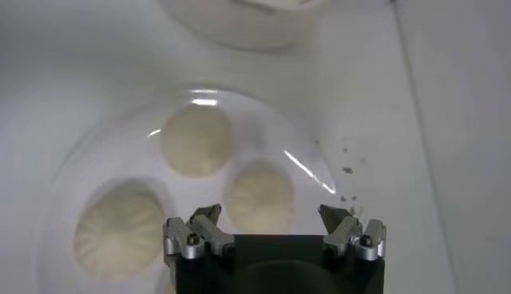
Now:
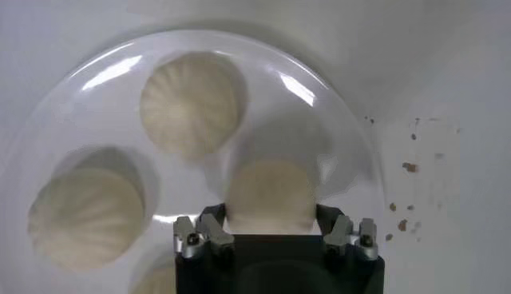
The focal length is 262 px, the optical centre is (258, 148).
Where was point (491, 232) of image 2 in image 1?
[406, 207]
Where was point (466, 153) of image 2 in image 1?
[379, 157]
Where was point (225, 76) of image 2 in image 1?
[218, 117]
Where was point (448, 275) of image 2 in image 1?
[388, 242]
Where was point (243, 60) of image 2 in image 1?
[230, 106]
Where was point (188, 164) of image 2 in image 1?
[194, 184]
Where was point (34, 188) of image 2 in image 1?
[69, 215]
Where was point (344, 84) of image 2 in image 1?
[296, 119]
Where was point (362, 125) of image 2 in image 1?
[312, 144]
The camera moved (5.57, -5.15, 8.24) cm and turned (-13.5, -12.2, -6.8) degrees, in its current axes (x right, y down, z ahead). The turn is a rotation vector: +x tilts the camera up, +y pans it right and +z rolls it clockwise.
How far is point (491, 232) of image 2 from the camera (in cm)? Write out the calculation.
Match in image 1: (406, 207)
Lens distortion: small
Without the rotation = (406, 207) rotated by (13.5, 12.2, 6.8) degrees = (478, 171)
Parallax in y = 171 - 232 = -61 px
Pixels from centre = 171 - 148 = 23 px
Depth = (focal length * move down - pixels from centre * move ahead) / parallax = (262 * (-5.15) - 23 * 8.24) / (-61) = (-1349.3 - 189.52) / (-61) = -1538.82 / (-61) = 25.2 cm
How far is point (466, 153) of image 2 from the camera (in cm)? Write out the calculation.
Match in image 1: (379, 157)
Lens distortion: small
Without the rotation = (379, 157) rotated by (13.5, 12.2, 6.8) degrees = (459, 112)
Parallax in y = 112 - 153 = -41 px
Pixels from centre = 112 - 148 = -36 px
Depth = (focal length * move down - pixels from centre * move ahead) / parallax = (262 * (-5.15) - (-36) * 8.24) / (-41) = (-1349.3 - (-296.64)) / (-41) = -1052.66 / (-41) = 25.7 cm
